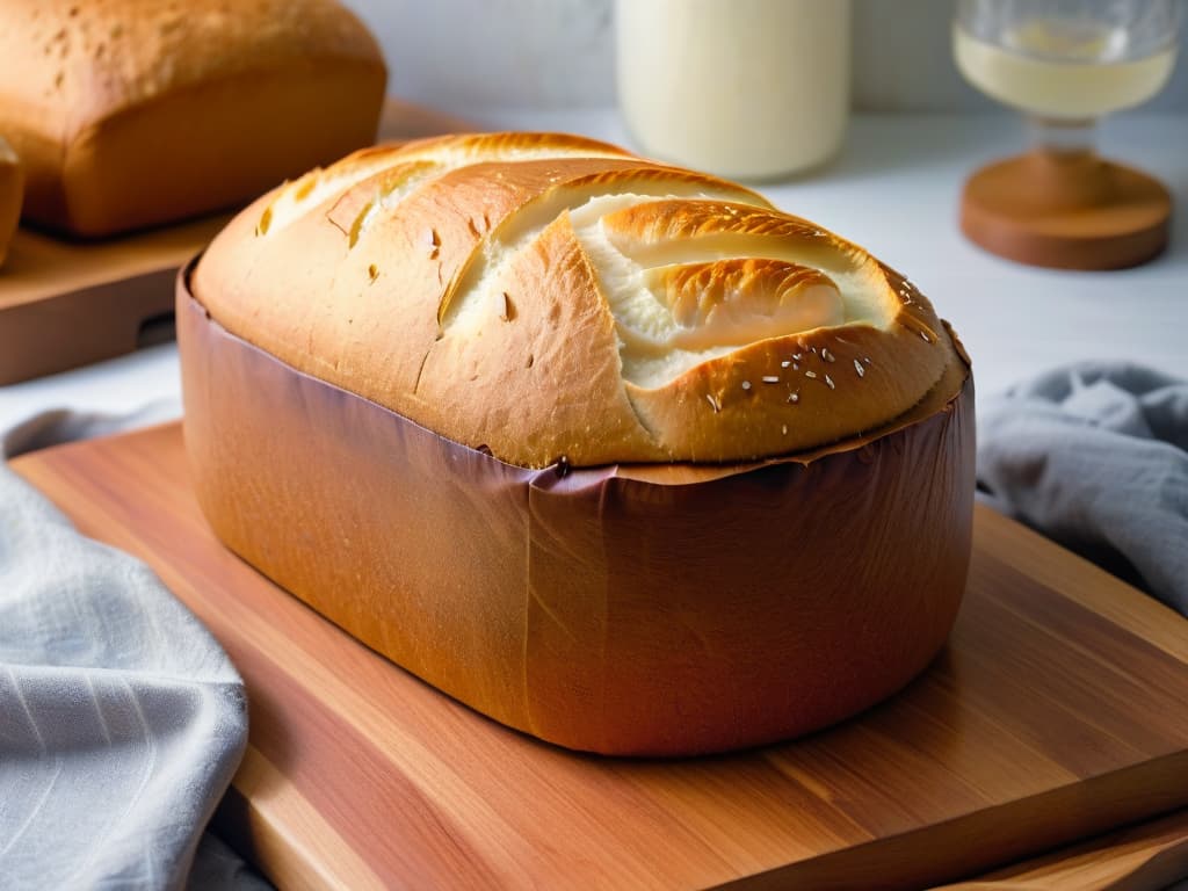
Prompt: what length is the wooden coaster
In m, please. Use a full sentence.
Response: The estimate for the length of the wooden coaster is 0.077 m.

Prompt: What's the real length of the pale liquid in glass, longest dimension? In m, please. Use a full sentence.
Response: Measured end to end, the pale liquid in glass is approximately 0.077 m.

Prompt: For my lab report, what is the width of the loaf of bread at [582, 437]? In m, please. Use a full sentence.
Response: From the image, the width of the loaf of bread at [582, 437] is estimated at 0.143 m.

